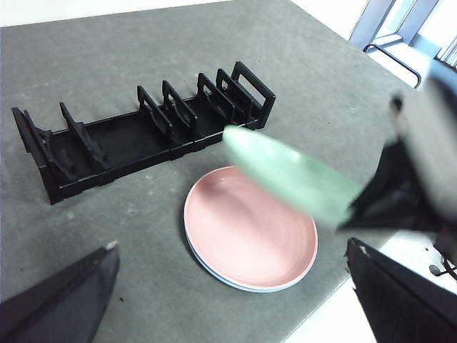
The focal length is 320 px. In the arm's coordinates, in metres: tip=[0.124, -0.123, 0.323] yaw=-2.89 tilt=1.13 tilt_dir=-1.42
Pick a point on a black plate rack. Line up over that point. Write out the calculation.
Black plate rack: pixel (80, 157)
Going straight down, the gripper lands: below the image
Offset right in the image ≈ -0.185 m
Offset up in the image ≈ 0.301 m
Image right, in the arm's axes = (cos(yaw), sin(yaw)) = (cos(-2.89), sin(-2.89)) = (-0.969, -0.249)
Image up, in the arm's axes = (-sin(yaw), cos(yaw)) = (0.249, -0.969)
Move = offset right * image right + offset up * image up = -0.185 * (-0.969, -0.249) + 0.301 * (0.249, -0.969) = (0.254, -0.246) m
Goal = tip + move = (0.124, -0.123) + (0.254, -0.246) = (0.378, -0.369) m
Length of the move = sqrt(0.254^2 + (-0.246)^2) = 0.354 m
Lined up already (within 0.02 m)? 0.354 >= 0.02, so no
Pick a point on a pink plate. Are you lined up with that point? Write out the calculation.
Pink plate: pixel (259, 244)
Going straight down, the gripper lands: below the image
Offset right in the image ≈ 0.096 m
Offset up in the image ≈ 0.187 m
Image right, in the arm's axes = (cos(yaw), sin(yaw)) = (cos(-2.89), sin(-2.89)) = (-0.969, -0.249)
Image up, in the arm's axes = (-sin(yaw), cos(yaw)) = (0.249, -0.969)
Move = offset right * image right + offset up * image up = 0.096 * (-0.969, -0.249) + 0.187 * (0.249, -0.969) = (-0.046, -0.205) m
Goal = tip + move = (0.124, -0.123) + (-0.046, -0.205) = (0.078, -0.328) m
Length of the move = sqrt((-0.046)^2 + (-0.205)^2) = 0.210 m
Lined up (within 0.02 m)? 0.210 >= 0.02, so no
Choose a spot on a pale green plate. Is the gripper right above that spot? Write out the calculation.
Pale green plate: pixel (289, 166)
Going straight down, the gripper lands: below the image
Offset right in the image ≈ 0.103 m
Offset up in the image ≈ 0.221 m
Image right, in the arm's axes = (cos(yaw), sin(yaw)) = (cos(-2.89), sin(-2.89)) = (-0.969, -0.249)
Image up, in the arm's axes = (-sin(yaw), cos(yaw)) = (0.249, -0.969)
Move = offset right * image right + offset up * image up = 0.103 * (-0.969, -0.249) + 0.221 * (0.249, -0.969) = (-0.045, -0.240) m
Goal = tip + move = (0.124, -0.123) + (-0.045, -0.240) = (0.079, -0.363) m
Length of the move = sqrt((-0.045)^2 + (-0.240)^2) = 0.244 m
Lined up (within 0.02 m)? 0.244 >= 0.02, so no
